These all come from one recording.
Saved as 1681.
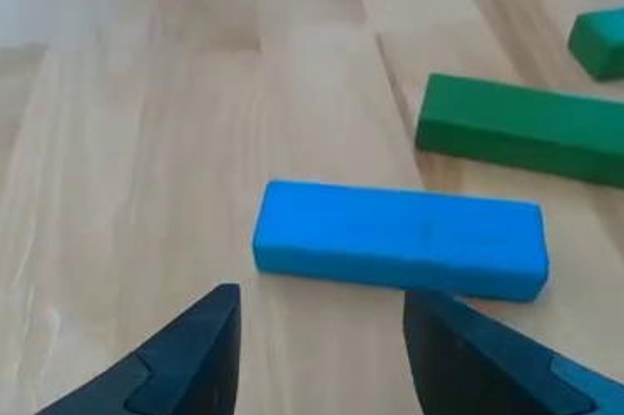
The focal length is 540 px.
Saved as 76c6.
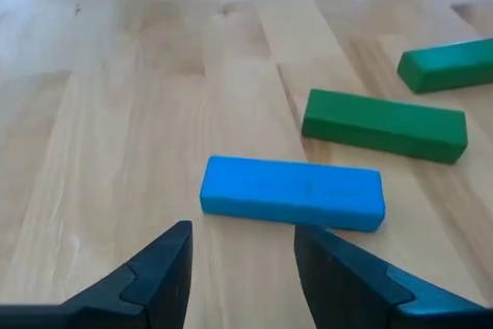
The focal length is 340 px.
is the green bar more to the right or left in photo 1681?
Right.

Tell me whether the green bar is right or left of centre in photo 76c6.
Right.

